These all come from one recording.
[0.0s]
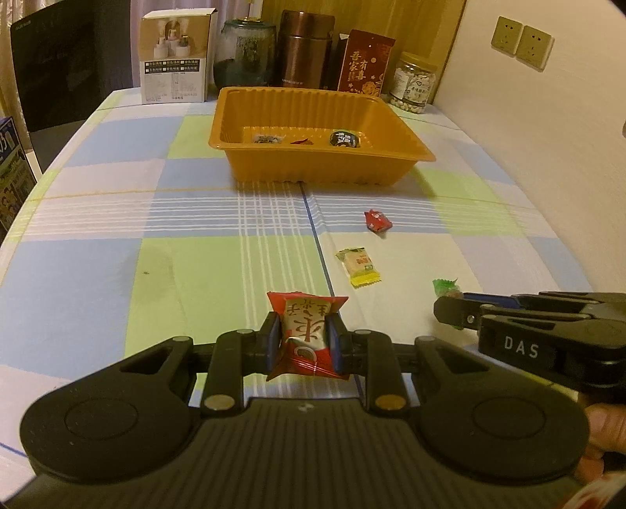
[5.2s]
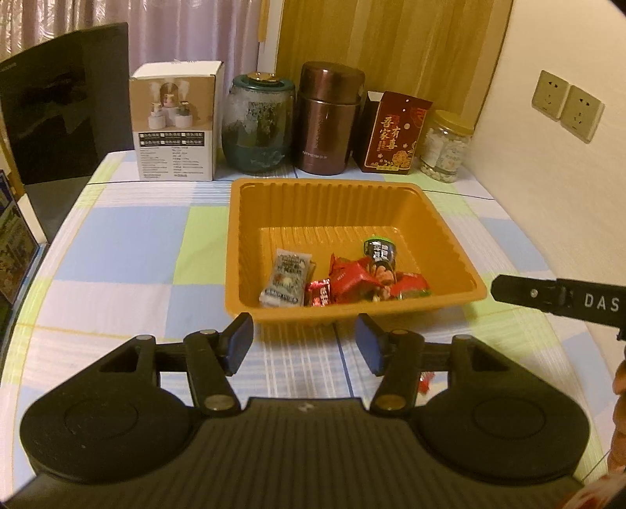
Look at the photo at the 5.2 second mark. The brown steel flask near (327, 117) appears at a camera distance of 45 cm.
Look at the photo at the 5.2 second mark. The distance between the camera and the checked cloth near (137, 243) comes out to 34 cm.
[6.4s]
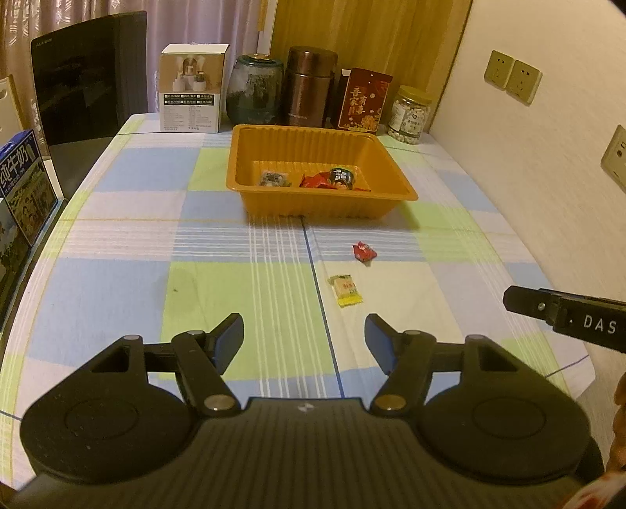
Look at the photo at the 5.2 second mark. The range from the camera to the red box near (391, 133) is 49 cm.
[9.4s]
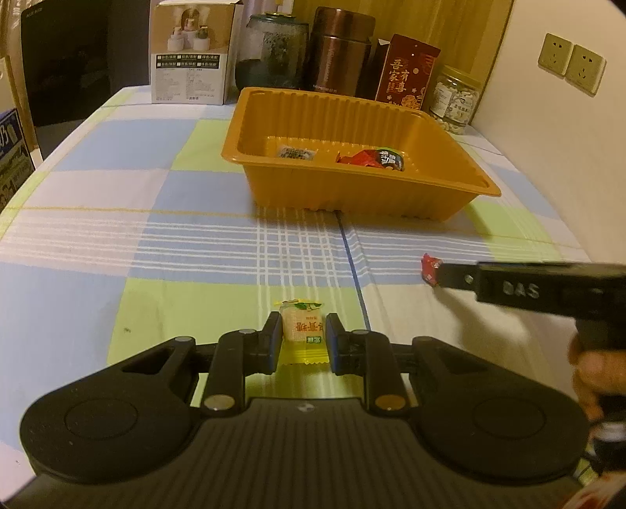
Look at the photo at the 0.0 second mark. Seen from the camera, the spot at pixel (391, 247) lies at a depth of 30 cm.
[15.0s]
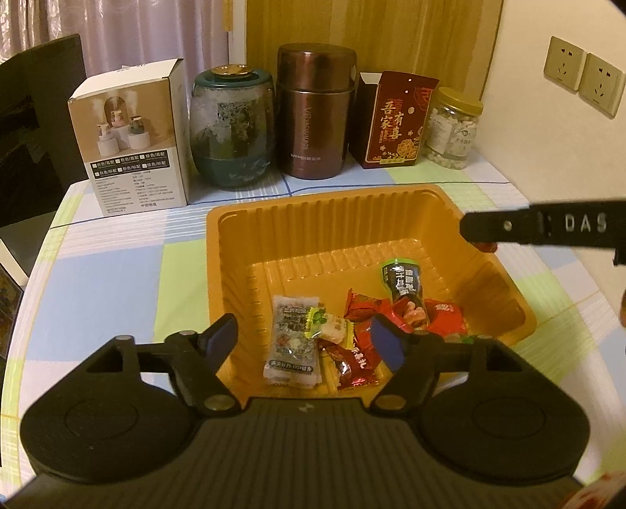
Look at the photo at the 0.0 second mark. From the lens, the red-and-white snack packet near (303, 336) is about 14 cm away.
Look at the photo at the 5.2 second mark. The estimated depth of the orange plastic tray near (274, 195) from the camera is 38 cm.
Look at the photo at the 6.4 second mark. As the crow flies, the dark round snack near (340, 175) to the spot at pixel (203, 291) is 30 cm.
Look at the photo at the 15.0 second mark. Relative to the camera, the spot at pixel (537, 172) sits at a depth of 42 cm.
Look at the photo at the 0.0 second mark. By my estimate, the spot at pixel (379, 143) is 44 cm from the camera.
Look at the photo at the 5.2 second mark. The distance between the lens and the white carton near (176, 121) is 37 cm.
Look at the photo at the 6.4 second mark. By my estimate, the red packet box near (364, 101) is 62 cm from the camera.
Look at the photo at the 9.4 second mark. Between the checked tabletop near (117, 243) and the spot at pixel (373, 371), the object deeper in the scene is the checked tabletop near (117, 243).
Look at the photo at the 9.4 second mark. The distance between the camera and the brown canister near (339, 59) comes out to 43 cm.
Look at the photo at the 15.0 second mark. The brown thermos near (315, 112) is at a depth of 36 cm.
